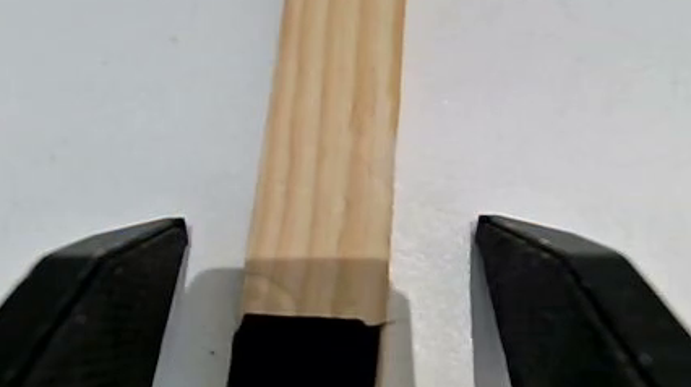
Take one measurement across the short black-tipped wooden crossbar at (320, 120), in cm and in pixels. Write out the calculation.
True span: about 2.5 cm
Endpoints: (268, 115), (396, 129)
Span in pixels = sqrt((396 - 268)^2 + (129 - 115)^2) = 129 px
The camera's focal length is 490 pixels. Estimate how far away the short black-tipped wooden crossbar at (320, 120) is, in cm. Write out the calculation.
Depth = focal length * true span / span in pixels = 490 * 2.5 / 129 = 9.5 cm
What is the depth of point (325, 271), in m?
0.09
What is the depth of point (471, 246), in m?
0.10
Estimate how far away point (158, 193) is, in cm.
10.9
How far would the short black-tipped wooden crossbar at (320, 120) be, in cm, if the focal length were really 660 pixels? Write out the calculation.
Depth = focal length * true span / span in pixels = 660 * 2.5 / 129 = 12.8 cm
